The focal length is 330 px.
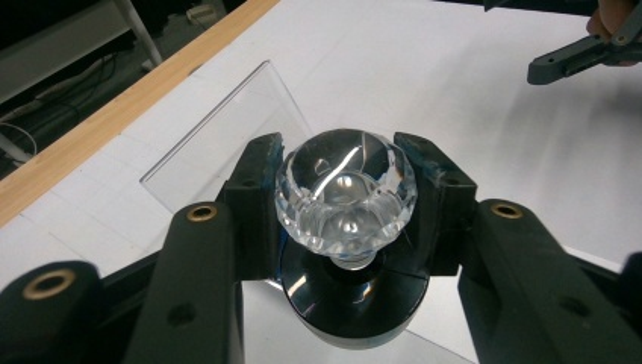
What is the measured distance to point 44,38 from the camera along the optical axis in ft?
4.311

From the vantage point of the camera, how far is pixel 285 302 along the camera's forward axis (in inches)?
9.27

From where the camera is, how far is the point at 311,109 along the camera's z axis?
363 mm

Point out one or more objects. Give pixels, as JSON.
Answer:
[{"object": "stamp", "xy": [345, 199]}]

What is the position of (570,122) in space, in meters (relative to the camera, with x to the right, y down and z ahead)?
(0.237, -0.058, 0.311)

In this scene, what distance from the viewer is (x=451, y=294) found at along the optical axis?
0.227m

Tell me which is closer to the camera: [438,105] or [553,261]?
[553,261]

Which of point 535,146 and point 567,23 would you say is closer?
point 535,146

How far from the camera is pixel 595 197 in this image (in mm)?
260

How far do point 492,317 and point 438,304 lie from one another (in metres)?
0.172

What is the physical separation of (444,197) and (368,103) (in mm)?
294

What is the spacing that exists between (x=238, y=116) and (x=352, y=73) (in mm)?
196

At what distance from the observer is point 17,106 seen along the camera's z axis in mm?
1540

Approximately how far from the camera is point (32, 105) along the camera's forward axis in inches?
62.92

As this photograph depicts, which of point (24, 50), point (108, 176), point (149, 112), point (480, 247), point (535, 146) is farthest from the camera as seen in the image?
point (24, 50)

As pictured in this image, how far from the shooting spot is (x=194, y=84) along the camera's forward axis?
16.48 inches

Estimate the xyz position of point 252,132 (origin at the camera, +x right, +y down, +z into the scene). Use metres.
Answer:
(-0.055, -0.040, 0.263)

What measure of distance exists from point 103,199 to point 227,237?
31.2 centimetres
